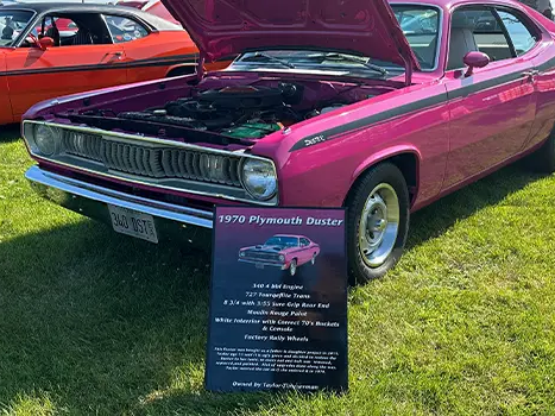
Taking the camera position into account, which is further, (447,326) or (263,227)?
(447,326)

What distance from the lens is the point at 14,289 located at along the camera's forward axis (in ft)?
12.6

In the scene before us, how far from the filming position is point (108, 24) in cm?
774

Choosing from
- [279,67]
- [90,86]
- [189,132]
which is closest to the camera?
[189,132]

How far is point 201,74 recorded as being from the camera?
4798 mm

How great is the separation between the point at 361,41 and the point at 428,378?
1.97 metres

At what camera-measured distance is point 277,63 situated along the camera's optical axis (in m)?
4.66

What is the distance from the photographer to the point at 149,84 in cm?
459

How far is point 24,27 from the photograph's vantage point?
7307mm

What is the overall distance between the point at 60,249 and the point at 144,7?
726 cm

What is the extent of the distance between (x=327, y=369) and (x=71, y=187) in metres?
1.81

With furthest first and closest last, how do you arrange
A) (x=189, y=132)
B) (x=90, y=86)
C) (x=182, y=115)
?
(x=90, y=86)
(x=182, y=115)
(x=189, y=132)

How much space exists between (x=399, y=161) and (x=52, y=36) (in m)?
5.27

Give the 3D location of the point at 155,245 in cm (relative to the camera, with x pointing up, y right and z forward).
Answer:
(-24, -77, 428)

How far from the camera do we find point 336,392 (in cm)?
272

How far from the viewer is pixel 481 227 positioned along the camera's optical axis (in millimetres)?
4485

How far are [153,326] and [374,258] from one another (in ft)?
4.13

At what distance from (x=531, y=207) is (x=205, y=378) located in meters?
3.08

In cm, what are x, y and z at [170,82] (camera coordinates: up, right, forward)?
(87, -74, 471)

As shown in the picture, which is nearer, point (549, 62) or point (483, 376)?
point (483, 376)

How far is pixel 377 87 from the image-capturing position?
3911 millimetres

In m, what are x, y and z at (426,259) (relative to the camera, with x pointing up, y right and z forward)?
(-0.31, 0.89, 3.99)

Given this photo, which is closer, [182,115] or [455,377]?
[455,377]
